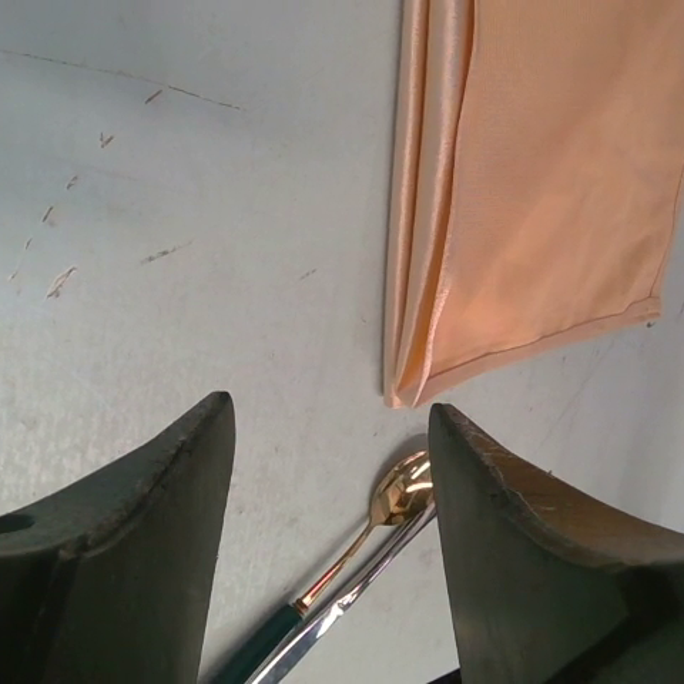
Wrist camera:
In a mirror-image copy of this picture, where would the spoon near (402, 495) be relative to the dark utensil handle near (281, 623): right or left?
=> Left
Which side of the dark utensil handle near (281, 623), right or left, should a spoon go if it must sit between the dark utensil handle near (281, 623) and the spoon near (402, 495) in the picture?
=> Right
